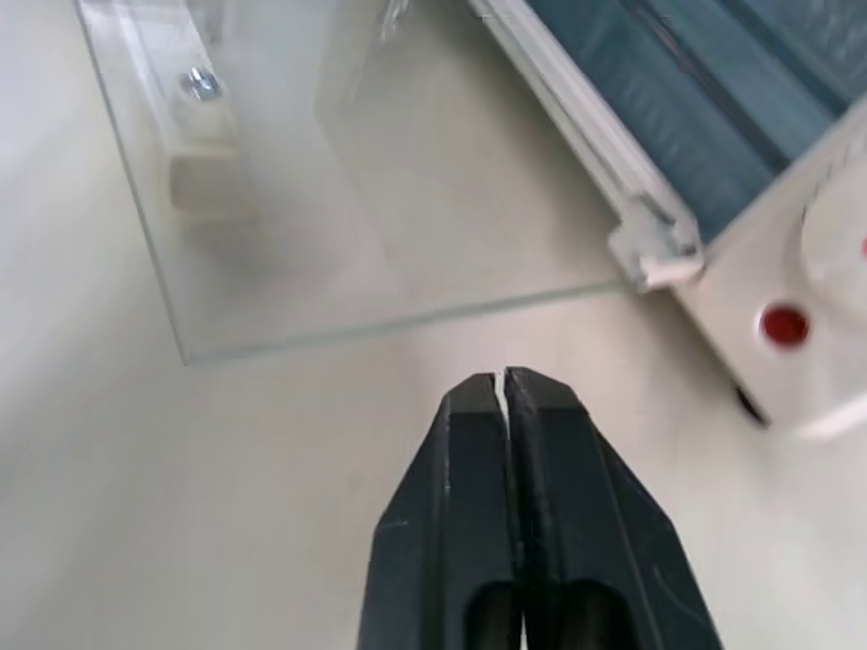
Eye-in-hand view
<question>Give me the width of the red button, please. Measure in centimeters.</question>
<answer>1.3</answer>
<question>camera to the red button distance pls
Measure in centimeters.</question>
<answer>17.4</answer>
